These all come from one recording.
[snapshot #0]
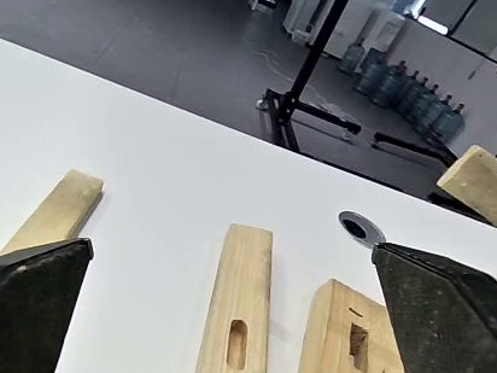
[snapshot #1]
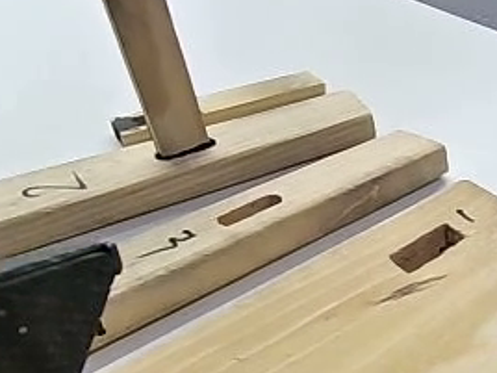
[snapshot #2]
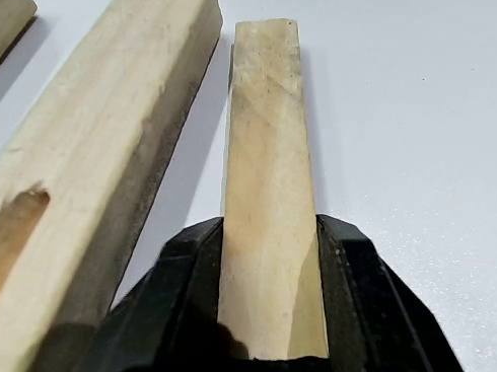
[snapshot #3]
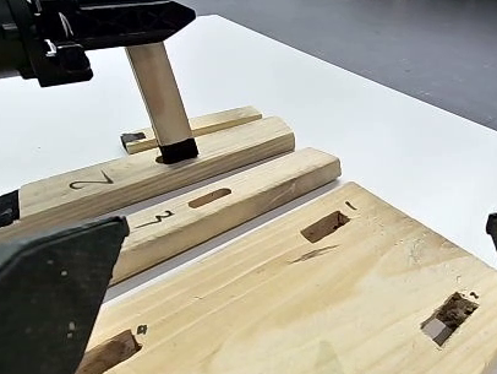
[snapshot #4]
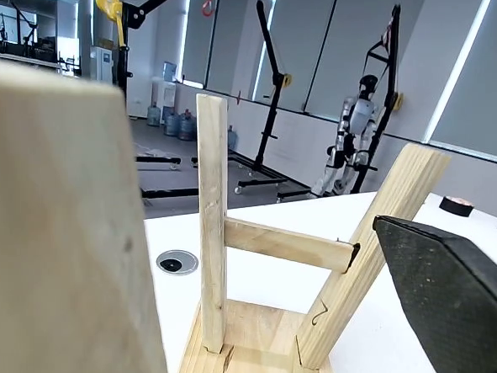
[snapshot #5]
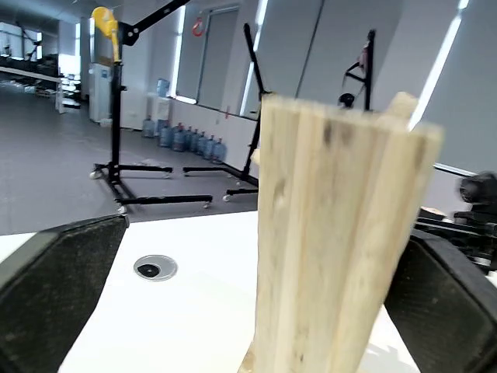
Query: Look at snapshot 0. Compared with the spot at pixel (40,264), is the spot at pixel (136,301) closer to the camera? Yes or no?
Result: no
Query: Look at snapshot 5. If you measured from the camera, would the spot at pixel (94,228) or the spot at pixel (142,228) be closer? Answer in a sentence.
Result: It's the spot at pixel (94,228).
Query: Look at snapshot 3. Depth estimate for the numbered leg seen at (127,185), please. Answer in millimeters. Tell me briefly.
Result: Depth: 284 millimeters.
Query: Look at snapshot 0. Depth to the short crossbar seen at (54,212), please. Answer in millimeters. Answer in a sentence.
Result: Its depth is about 228 millimeters.
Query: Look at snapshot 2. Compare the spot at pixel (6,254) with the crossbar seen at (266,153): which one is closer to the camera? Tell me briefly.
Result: The spot at pixel (6,254), it seems.
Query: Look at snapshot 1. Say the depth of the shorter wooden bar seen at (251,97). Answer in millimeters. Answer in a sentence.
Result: That's 379 millimeters.
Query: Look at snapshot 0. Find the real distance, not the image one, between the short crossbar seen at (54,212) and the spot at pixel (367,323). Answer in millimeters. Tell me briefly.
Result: Roughly 218 millimeters in a straight line.
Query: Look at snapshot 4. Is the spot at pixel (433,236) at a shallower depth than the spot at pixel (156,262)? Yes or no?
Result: yes
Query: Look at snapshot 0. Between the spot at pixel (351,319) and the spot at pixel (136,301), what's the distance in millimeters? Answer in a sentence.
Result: It comes to 141 millimeters.
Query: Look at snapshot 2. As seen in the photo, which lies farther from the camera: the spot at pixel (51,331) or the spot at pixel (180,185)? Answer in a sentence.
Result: I think the spot at pixel (180,185).
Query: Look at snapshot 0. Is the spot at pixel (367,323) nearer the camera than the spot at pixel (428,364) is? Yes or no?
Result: no
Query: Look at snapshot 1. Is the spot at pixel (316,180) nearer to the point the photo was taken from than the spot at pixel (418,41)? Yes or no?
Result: yes
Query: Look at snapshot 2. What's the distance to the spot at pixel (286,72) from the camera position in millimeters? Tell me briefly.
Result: Around 130 millimeters.
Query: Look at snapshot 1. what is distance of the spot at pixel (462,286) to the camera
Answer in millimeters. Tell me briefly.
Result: Roughly 194 millimeters from the viewpoint.
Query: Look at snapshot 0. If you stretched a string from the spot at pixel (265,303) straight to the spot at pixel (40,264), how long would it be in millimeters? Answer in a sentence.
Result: I get 173 millimeters.
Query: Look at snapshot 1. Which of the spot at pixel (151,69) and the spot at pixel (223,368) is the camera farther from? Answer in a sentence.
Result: The spot at pixel (151,69) is further away.
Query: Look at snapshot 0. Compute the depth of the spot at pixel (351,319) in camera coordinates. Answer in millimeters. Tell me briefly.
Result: Around 241 millimeters.
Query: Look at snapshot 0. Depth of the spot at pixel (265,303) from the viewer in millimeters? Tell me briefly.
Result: 226 millimeters.
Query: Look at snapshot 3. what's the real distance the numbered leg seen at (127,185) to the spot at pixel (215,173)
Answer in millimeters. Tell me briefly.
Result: Best guess: 71 millimeters.
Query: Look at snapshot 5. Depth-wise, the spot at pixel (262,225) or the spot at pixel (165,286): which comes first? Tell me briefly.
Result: The spot at pixel (262,225), I think.
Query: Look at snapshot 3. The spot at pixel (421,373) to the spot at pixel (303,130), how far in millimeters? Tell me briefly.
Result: Around 276 millimeters, point to point.
